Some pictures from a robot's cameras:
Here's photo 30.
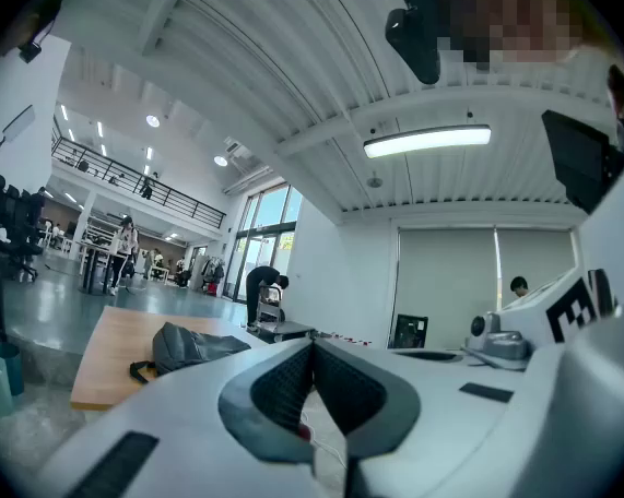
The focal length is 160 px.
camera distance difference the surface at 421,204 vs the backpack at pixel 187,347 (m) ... 2.0
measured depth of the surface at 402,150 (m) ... 1.3
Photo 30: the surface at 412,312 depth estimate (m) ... 2.4
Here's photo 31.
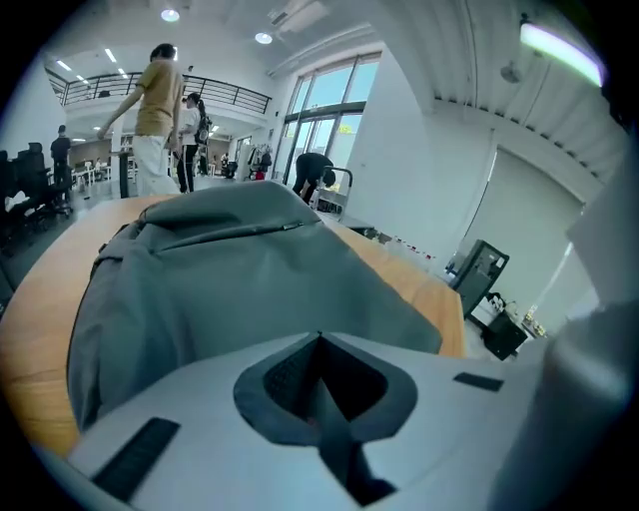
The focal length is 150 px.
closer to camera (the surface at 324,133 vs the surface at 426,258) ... surface at 426,258
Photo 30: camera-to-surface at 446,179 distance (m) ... 1.9
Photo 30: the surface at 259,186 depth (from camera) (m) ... 6.0
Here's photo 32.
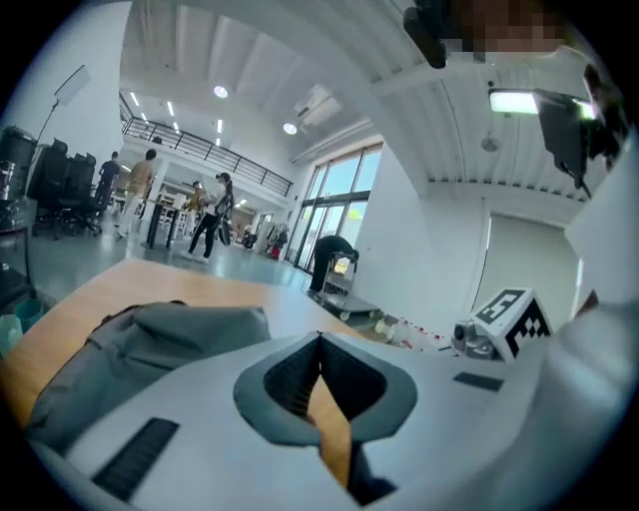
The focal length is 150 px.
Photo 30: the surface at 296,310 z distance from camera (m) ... 3.5
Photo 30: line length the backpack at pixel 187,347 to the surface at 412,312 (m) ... 3.0
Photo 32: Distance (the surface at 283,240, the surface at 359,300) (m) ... 4.1
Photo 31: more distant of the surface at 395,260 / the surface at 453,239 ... surface at 453,239
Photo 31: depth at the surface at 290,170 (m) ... 4.5
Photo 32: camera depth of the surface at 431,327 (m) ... 1.8
